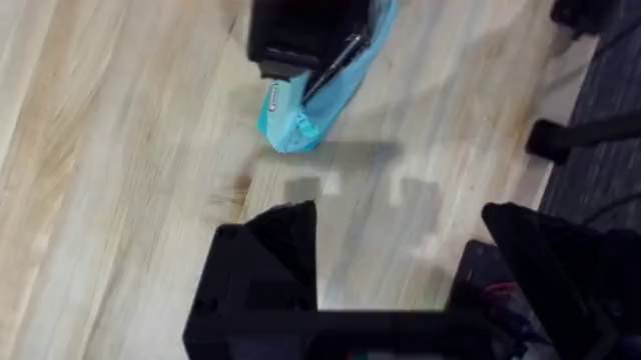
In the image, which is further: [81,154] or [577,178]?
[577,178]

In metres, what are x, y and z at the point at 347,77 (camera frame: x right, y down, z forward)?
(0.033, -0.119, 0.408)

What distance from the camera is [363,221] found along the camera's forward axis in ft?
1.55

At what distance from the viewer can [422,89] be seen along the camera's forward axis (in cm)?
46.9

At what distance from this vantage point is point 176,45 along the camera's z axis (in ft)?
1.56

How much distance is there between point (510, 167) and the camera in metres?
0.47

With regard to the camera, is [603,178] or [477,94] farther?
[603,178]

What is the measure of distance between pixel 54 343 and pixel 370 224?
1.470ft

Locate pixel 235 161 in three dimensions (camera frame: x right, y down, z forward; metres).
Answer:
(-0.107, -0.029, 0.475)

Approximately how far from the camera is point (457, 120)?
468 mm

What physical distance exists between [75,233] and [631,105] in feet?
5.34

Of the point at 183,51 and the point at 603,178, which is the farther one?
the point at 603,178

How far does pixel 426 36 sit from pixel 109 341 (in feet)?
1.89

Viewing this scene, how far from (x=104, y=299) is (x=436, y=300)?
0.43 meters

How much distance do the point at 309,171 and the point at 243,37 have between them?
0.635 feet

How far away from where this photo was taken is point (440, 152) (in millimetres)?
469

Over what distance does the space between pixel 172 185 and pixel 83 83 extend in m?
0.18

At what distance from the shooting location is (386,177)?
0.47 m

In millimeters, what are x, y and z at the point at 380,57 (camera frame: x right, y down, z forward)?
(80, -163, 469)

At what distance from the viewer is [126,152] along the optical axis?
0.48 m

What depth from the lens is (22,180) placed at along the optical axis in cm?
48.3
